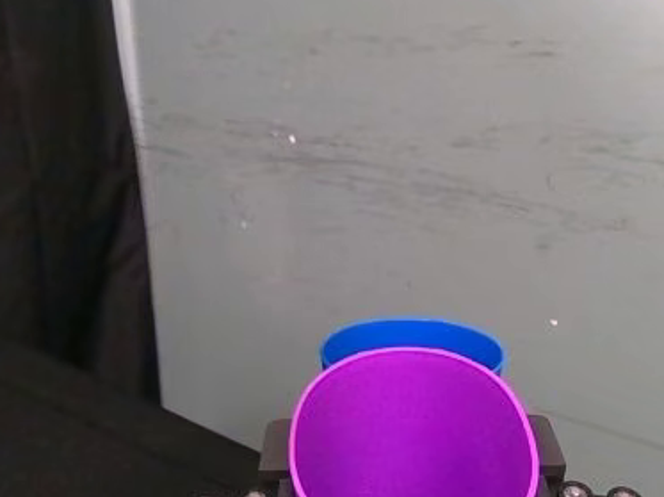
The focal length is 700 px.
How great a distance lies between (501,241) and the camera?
655 mm

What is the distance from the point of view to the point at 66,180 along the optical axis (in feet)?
3.012

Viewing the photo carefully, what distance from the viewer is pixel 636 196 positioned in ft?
1.849

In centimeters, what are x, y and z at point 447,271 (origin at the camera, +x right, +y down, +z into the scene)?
(11.6, 2.3, 70.2)

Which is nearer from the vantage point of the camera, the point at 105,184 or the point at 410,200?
the point at 410,200

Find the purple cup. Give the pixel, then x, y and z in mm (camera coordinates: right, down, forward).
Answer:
[412, 480], at (20, 57, 175)

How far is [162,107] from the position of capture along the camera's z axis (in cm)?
94.7

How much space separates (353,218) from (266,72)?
0.202m

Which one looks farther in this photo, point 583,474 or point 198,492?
point 583,474

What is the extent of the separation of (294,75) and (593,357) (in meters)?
0.430

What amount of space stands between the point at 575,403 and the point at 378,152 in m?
0.311

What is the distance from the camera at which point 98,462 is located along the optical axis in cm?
50.1

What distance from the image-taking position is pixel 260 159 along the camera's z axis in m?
0.842

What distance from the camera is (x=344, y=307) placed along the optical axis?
0.805 m

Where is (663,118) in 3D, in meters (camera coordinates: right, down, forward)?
(0.261, -0.102, 0.536)

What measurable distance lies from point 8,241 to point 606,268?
2.266 feet

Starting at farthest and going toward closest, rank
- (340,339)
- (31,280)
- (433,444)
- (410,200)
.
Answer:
(31,280) → (410,200) → (340,339) → (433,444)

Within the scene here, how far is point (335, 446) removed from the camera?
0.169m
